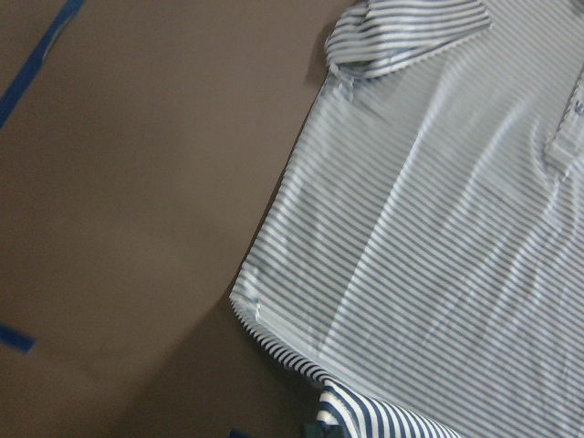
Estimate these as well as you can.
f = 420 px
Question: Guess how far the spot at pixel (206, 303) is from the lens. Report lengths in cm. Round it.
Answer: roughly 31 centimetres

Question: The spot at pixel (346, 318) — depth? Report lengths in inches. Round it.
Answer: roughly 13 inches

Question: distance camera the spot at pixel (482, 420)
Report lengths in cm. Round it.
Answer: roughly 36 centimetres

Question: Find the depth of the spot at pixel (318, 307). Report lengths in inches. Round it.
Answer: roughly 13 inches

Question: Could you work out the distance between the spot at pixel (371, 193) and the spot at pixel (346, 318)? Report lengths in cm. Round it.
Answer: roughly 10 centimetres

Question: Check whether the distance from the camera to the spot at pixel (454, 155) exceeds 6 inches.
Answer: yes

